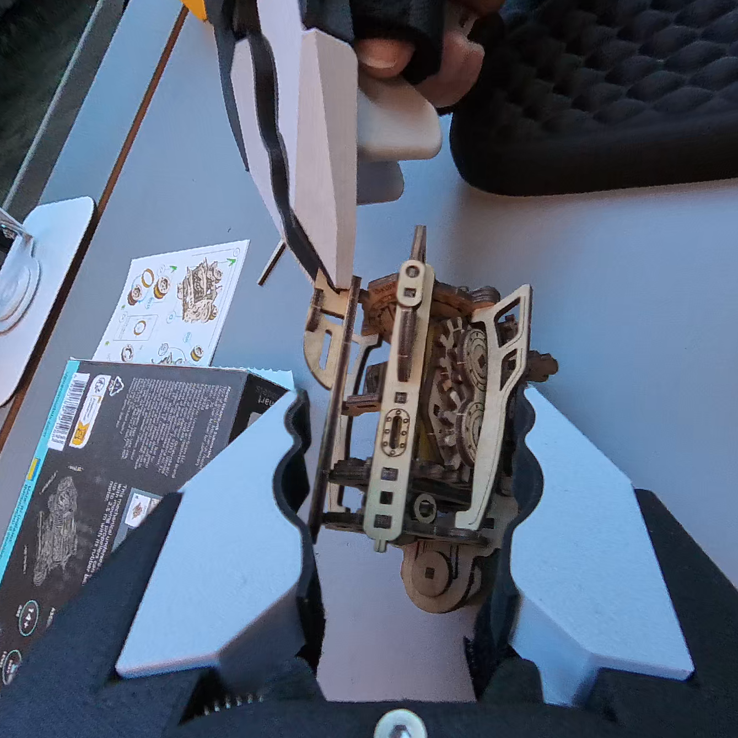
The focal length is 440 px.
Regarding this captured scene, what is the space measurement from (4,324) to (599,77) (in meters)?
0.559

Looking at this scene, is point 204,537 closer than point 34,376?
Yes

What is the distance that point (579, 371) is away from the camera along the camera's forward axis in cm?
17.1

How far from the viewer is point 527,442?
10.0 centimetres

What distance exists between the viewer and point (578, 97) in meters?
0.199

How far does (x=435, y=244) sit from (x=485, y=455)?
144 millimetres

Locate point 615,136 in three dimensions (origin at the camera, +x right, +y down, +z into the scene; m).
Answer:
(0.099, -0.090, 0.182)

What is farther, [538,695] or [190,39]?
[190,39]

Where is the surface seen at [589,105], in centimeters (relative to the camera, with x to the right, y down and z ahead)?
(9.4, -10.8, 19.5)

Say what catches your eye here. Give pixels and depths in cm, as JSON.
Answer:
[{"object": "grey table", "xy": [716, 357], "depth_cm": 14.6}, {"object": "thin wooden stick", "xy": [271, 266], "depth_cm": 30.5}, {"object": "instruction sheet", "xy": [177, 300], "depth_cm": 35.2}, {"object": "wooden model", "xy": [418, 415], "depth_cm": 12.4}, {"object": "black kit box", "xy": [114, 472], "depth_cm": 24.4}]

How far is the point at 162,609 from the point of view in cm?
6.8

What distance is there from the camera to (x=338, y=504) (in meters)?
0.138

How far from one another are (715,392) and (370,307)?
0.400ft

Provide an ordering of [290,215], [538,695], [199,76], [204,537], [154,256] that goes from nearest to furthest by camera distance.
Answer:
[538,695] → [204,537] → [290,215] → [154,256] → [199,76]

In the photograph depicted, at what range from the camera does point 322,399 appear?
239 millimetres

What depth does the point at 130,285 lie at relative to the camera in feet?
1.315

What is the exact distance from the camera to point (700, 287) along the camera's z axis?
0.519ft

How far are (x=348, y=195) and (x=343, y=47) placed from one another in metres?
0.037
